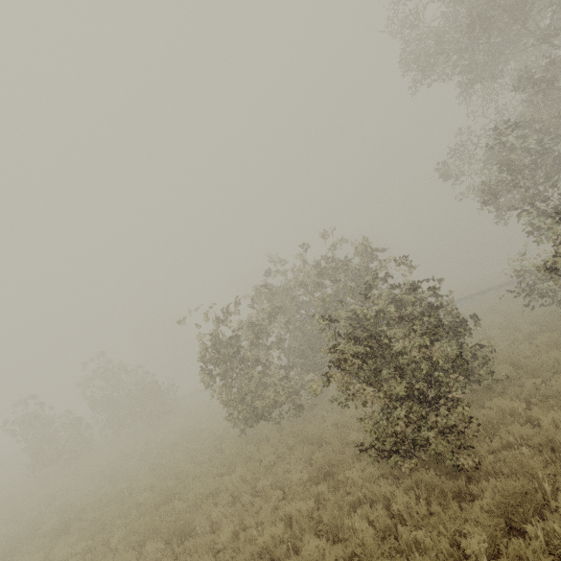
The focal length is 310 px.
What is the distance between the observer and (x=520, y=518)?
484 cm

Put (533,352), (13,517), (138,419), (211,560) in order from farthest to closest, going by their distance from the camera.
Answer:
(138,419), (13,517), (533,352), (211,560)

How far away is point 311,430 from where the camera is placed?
11.0 metres

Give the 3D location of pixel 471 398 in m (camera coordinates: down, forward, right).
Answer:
(3.56, 9.34, 5.71)

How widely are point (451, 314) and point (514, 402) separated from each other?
111 inches

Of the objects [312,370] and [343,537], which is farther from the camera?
[312,370]

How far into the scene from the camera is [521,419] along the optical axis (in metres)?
7.36

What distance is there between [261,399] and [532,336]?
11.1 m

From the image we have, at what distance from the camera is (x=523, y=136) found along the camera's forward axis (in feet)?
39.3

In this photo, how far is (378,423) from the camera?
259 inches

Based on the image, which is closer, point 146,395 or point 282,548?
point 282,548

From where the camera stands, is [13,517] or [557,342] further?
[13,517]

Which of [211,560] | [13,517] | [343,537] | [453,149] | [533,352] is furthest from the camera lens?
[453,149]

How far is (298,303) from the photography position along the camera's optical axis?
1518cm

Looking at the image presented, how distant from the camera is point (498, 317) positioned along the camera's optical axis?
17337 mm

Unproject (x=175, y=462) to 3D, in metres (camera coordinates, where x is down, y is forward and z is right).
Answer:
(7.83, 12.82, -4.54)

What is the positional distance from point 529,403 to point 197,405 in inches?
979

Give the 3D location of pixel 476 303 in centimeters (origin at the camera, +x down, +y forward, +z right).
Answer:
(210, 2767, 1721)

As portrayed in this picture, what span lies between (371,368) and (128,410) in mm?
24407

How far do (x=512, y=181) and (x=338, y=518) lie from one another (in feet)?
37.0

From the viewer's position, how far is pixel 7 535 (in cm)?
1124

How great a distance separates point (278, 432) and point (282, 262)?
8.59 meters
